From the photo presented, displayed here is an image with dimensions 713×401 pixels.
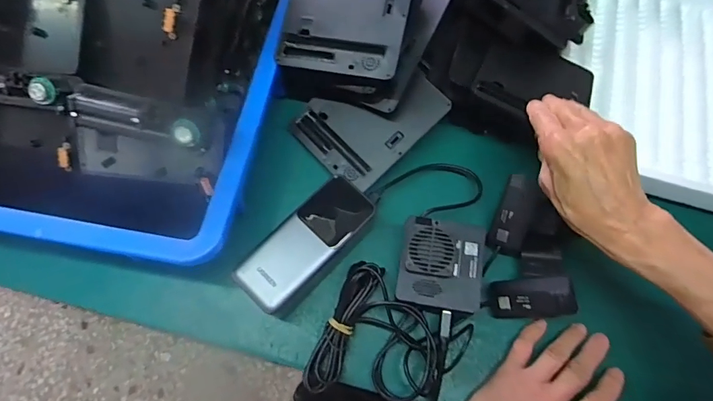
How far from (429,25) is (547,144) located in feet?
0.563

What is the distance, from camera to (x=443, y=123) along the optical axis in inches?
18.92

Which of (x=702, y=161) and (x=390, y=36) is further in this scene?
(x=702, y=161)

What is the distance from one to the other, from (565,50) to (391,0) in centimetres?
21.6

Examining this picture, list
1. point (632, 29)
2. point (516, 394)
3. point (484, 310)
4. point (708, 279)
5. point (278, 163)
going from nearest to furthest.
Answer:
point (708, 279)
point (516, 394)
point (484, 310)
point (278, 163)
point (632, 29)

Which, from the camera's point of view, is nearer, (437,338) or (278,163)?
(437,338)

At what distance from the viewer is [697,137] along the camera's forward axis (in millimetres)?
435

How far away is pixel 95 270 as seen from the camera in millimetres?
397

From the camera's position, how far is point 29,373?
1115mm

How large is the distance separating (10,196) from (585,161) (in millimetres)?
488

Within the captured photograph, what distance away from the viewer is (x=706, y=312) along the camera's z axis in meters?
0.271

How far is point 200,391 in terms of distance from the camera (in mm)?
1088

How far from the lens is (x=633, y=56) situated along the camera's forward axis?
467mm

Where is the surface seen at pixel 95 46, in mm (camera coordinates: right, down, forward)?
(-208, -123, 352)

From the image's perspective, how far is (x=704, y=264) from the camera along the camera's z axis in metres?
0.279

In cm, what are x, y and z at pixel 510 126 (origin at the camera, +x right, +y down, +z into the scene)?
(15.9, -7.7, 43.0)

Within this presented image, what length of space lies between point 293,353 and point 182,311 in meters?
0.107

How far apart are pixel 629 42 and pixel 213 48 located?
1.505 feet

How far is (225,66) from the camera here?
0.368 metres

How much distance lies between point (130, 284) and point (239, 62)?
222mm

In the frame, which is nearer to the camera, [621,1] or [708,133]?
[708,133]

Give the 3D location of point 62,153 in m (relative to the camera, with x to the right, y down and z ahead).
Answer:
(-0.244, -0.040, 0.370)

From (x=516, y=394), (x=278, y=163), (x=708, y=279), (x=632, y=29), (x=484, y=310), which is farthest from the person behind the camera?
(x=632, y=29)
